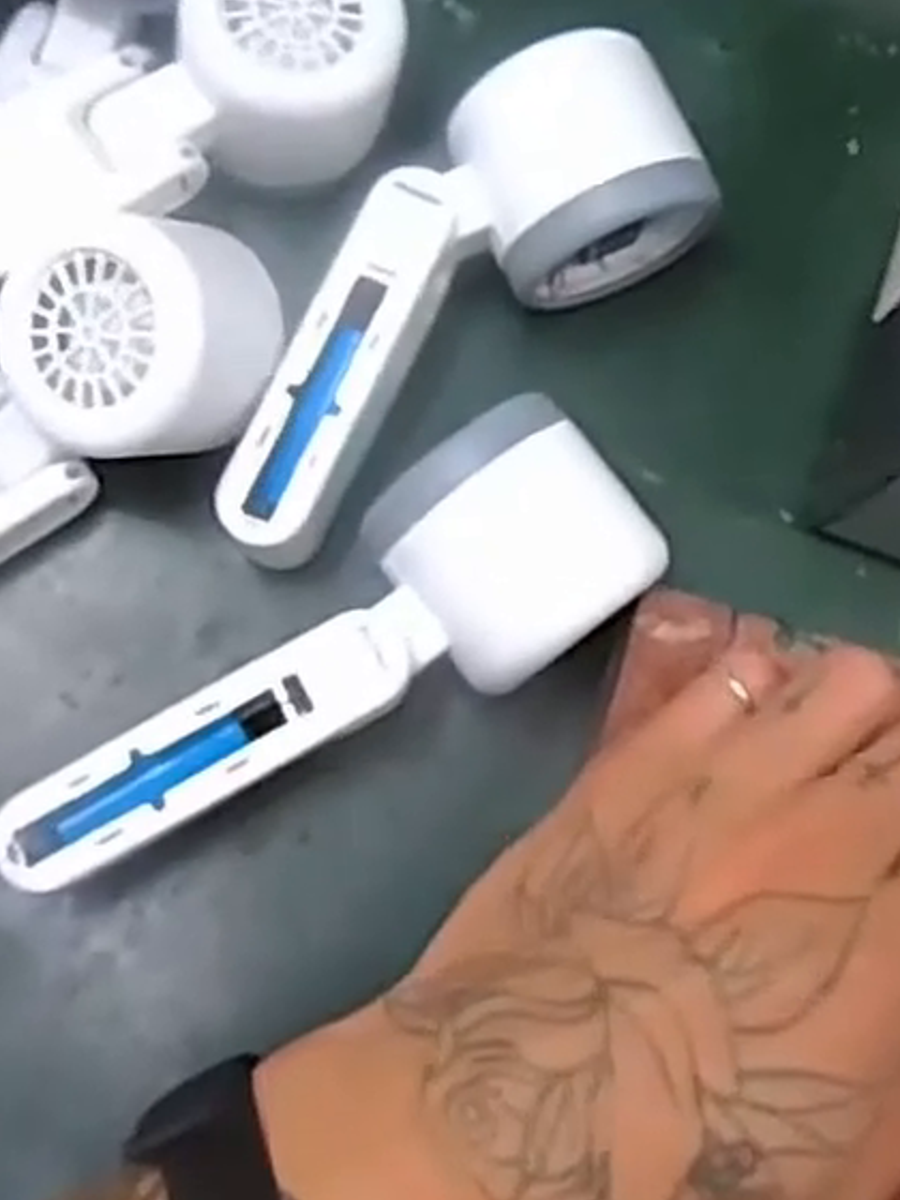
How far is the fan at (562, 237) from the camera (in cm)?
38.8
